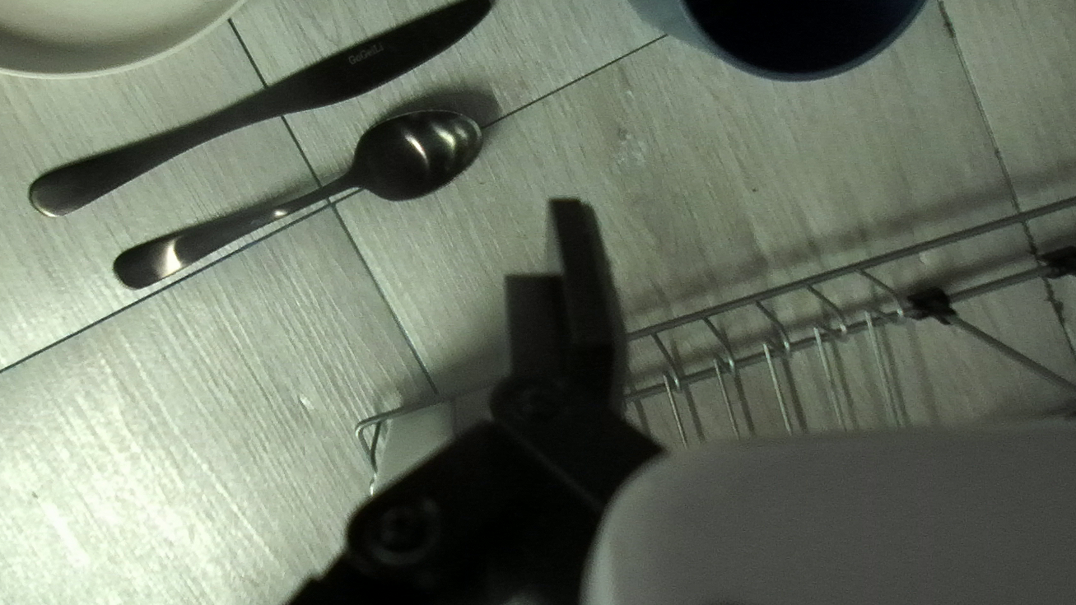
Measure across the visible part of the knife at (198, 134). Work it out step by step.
Physical span ≈ 23.8 cm
Edge pixels: (33, 204), (484, 16)
Span in pixels = √((484 − 33)² + (204 − 16)²) = 489 px
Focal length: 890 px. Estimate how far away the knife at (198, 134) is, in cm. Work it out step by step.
Distance = focal length × physical span ÷ span in pixels = 890 × 23.8 ÷ 489 = 43.3 cm
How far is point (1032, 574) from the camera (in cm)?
7.1
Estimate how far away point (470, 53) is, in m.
0.42
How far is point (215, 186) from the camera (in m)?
0.43
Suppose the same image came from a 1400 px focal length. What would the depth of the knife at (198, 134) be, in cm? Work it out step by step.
Distance = focal length × physical span ÷ span in pixels = 1400 × 23.8 ÷ 489 = 68.1 cm
